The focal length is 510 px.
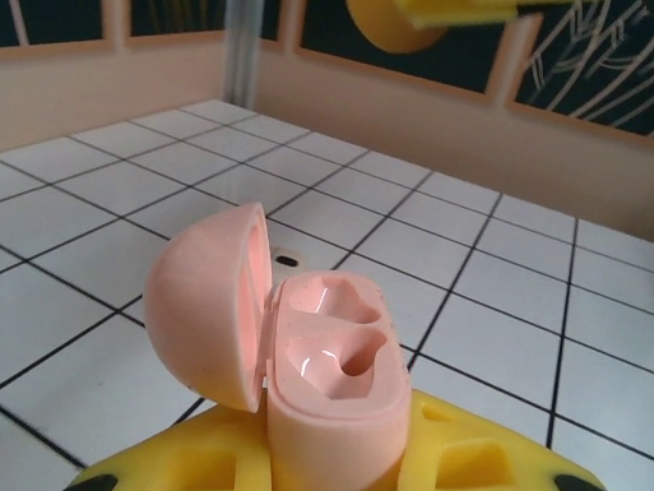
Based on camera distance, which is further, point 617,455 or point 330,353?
point 617,455

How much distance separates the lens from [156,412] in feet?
0.97

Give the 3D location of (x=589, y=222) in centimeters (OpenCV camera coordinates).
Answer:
(37.5, -3.3, 72.4)

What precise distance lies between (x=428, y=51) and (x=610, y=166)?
11.73 inches

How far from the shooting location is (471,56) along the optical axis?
71.3 cm

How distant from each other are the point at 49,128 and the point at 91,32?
0.418 feet

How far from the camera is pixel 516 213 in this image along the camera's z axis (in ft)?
2.12

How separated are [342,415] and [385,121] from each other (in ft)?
2.54

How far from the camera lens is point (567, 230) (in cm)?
62.6

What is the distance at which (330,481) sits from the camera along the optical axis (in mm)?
65

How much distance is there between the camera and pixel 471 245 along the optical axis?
0.55 meters

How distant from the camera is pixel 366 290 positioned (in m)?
0.10

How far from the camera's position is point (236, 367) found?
0.07 m

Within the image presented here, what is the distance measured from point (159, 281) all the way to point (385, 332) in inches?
1.46

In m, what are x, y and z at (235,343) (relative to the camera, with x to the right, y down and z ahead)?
(-0.012, 0.012, 0.064)

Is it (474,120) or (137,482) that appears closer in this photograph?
(137,482)

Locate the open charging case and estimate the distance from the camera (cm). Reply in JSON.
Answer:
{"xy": [333, 401], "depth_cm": 6.6}

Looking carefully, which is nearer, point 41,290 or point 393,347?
point 393,347
